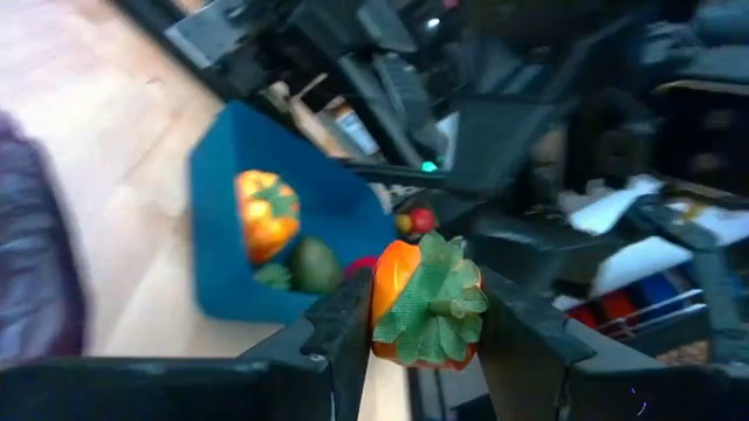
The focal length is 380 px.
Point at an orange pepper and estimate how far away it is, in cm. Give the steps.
Location: (269, 226)
Edges: (262, 172), (276, 252)
Apparent size = sqrt((276 - 262)^2 + (252 - 172)^2) = 81 px
Physical size ≈ 7.1 cm
Depth = focal length * physical size / apparent size = 380 * 7.1 / 81 = 33.3 cm
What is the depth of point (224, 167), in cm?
30.4
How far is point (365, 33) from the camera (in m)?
0.881
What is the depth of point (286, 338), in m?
0.064
